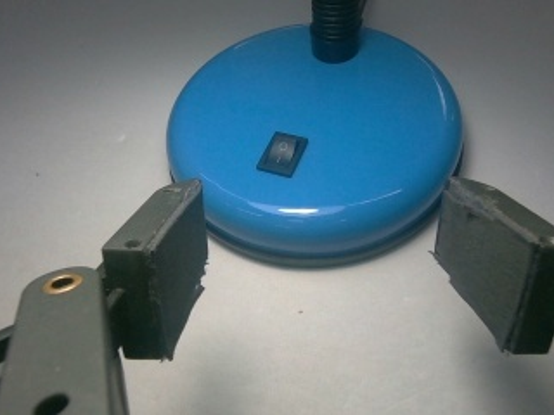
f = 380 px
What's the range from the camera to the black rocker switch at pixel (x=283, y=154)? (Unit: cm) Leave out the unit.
16
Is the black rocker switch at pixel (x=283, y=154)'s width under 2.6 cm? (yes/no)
Yes
